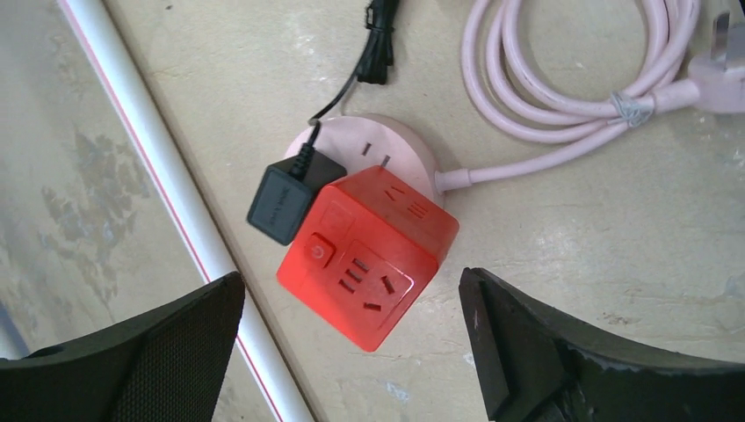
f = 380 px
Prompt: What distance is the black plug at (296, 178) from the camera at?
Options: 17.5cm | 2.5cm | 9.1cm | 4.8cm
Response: 17.5cm

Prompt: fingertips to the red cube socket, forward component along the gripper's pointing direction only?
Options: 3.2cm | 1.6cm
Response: 1.6cm

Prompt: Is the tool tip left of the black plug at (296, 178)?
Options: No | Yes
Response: No

